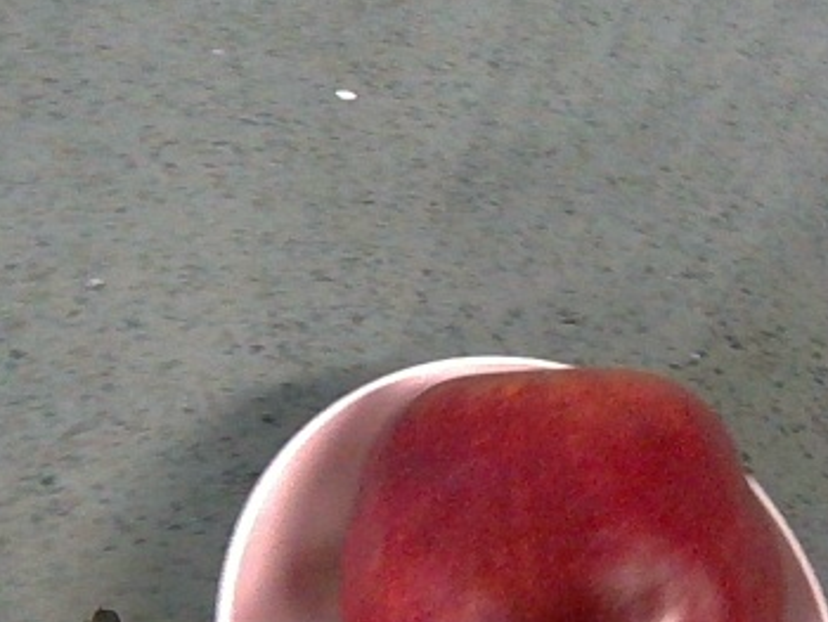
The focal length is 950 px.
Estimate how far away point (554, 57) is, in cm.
33.4
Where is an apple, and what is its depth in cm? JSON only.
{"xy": [564, 587], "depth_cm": 14.0}
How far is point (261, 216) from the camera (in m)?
0.267
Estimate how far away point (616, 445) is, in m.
0.151
